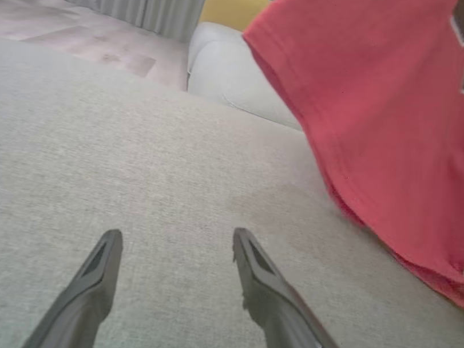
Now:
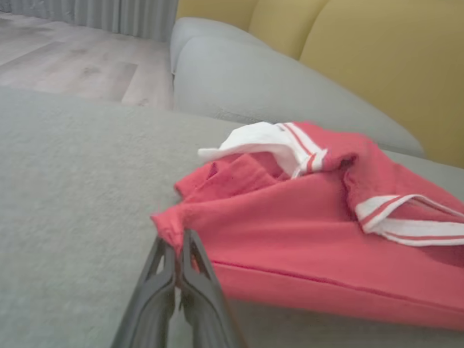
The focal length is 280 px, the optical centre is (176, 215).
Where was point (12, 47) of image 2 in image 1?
[37, 23]
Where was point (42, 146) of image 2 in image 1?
[88, 91]
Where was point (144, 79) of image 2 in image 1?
[160, 74]
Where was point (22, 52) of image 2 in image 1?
[47, 30]
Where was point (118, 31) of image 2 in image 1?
[140, 25]
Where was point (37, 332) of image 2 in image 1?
[90, 190]
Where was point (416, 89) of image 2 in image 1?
hidden
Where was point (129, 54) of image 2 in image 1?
[149, 49]
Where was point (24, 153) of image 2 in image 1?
[75, 92]
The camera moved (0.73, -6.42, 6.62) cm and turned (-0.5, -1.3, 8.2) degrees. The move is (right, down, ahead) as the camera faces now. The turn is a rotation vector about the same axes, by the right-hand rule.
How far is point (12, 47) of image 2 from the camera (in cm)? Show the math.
In image 1: (37, 23)
Lens distortion: too large to triangulate
Depth by eye ≈ 187.7 cm
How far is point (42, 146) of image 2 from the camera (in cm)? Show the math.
In image 1: (88, 91)
Lens distortion: small
Without the rotation = (88, 91) rotated by (0.5, 1.3, -8.2) degrees = (78, 102)
Disparity in y = 102 - 146 = -44 px
Pixels from centre = 102 - 215 = -113 px
Depth = (focal length × move down - pixels from centre × move ahead) / disparity = (280 × (-6.42) - (-113) × 6.62) / (-44) = (-1797.6 - (-748.06)) / (-44) = -1049.54 / (-44) = 23.9 cm
